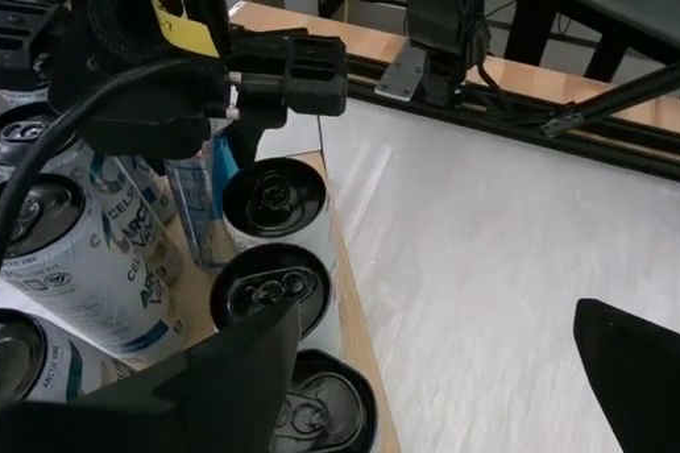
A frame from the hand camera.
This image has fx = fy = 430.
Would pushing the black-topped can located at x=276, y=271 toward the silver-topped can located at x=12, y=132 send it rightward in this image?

no

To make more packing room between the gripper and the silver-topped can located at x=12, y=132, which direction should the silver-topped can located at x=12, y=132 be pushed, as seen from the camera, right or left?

left

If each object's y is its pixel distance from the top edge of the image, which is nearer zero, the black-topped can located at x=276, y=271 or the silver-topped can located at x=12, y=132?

the silver-topped can

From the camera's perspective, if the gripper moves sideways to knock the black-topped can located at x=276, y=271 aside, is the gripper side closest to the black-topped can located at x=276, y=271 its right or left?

left

